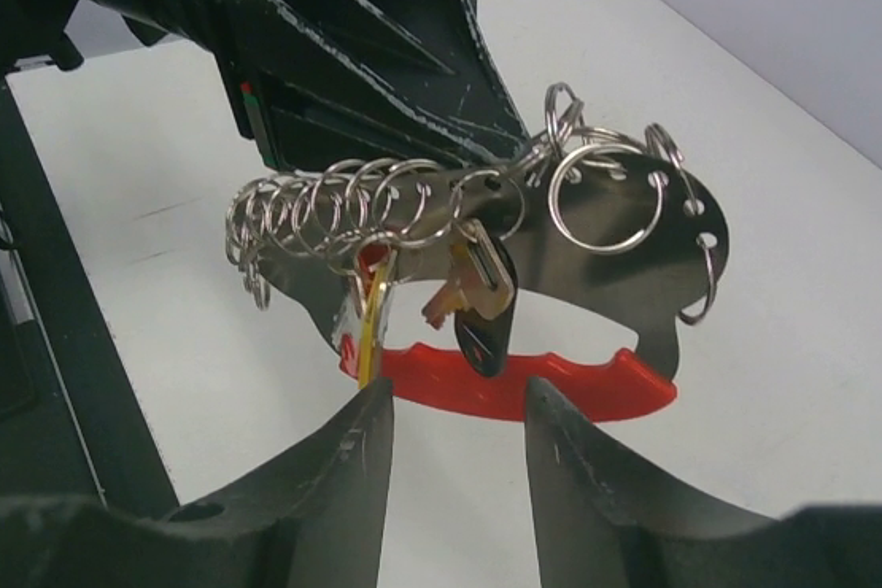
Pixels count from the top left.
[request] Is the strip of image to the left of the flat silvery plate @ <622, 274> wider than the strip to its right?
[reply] Yes.
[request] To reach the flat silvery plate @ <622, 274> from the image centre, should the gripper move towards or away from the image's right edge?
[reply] Towards.
